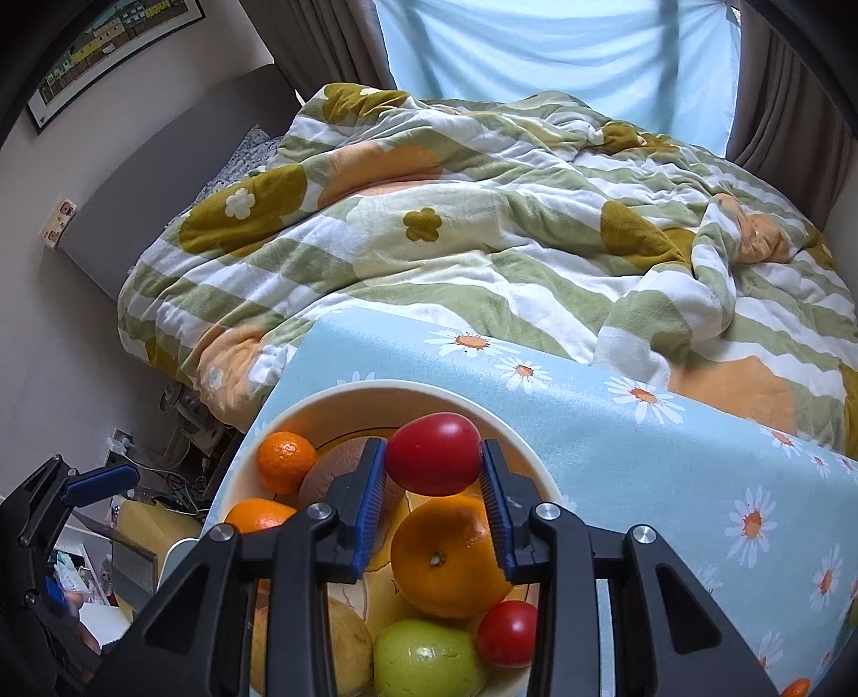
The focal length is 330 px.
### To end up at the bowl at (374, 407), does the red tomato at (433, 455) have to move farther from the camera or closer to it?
farther

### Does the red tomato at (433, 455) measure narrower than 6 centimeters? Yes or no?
yes

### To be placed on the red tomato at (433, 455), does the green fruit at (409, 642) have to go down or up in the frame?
up

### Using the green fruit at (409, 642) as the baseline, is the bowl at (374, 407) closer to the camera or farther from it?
farther

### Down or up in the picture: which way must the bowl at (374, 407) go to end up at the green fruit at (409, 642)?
down

